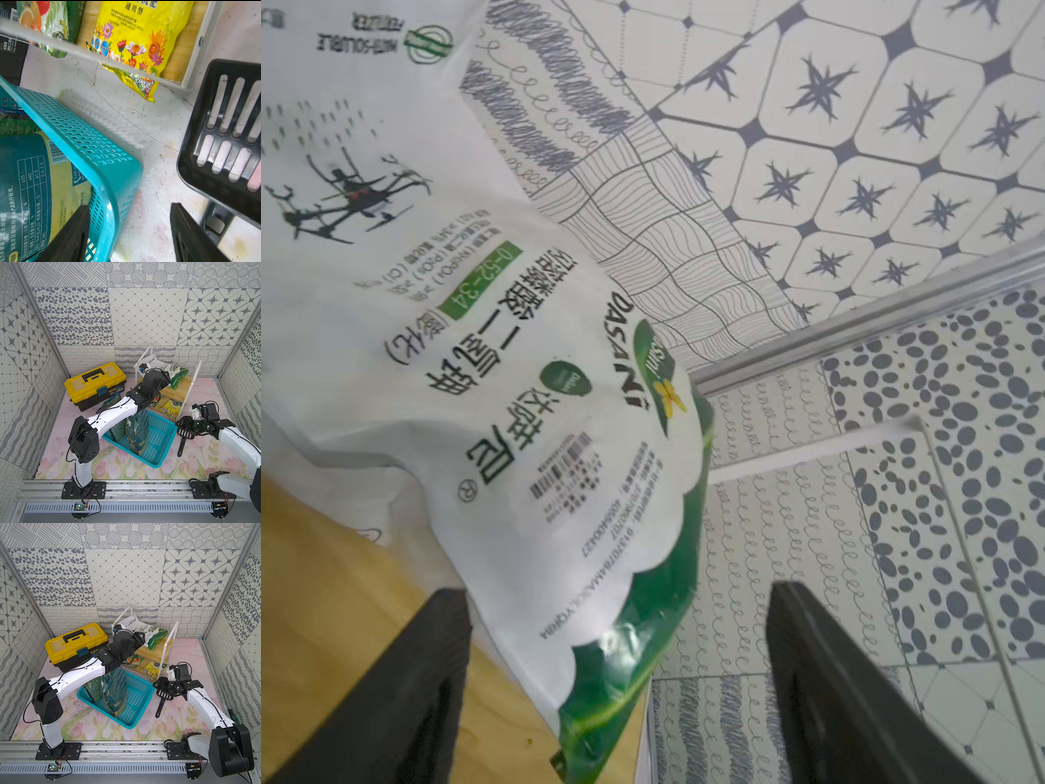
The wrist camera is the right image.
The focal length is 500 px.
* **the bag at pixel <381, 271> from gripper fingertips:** 12.6 cm.
